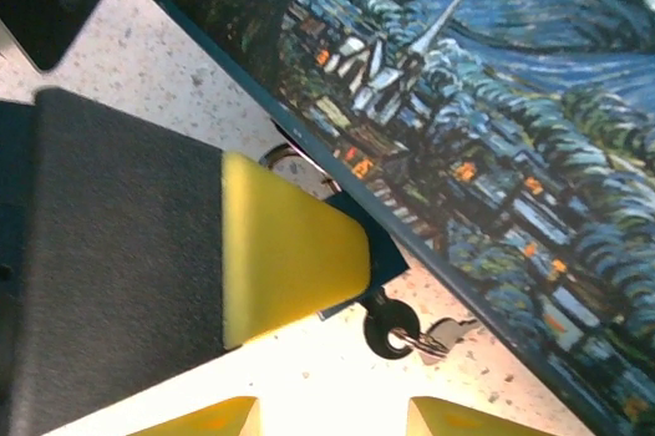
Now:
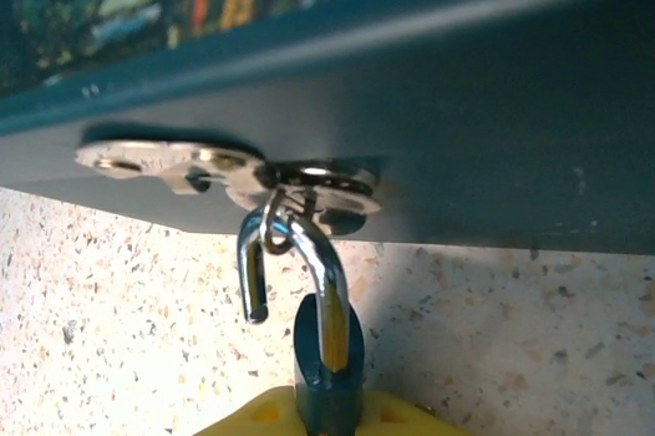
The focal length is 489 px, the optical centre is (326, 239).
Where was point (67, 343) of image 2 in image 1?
[196, 85]
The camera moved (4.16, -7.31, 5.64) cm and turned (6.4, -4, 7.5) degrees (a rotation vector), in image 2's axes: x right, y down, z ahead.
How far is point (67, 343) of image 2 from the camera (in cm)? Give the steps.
Same point in image 1: (196, 85)
Lens distortion: small
Without the rotation = (196, 85) rotated by (-6.4, 4, -7.5) degrees = (220, 160)
Shift in y = 160 − 343 = -183 px
Pixels from centre = 160 − 239 = -79 px
Depth = (focal length × move down − pixels from centre × move ahead) / shift = (489 × (-7.31) − (-79) × 5.64) / (-183) = (-3574.59 − (-445.56)) / (-183) = -3129.03 / (-183) = 17.1 cm
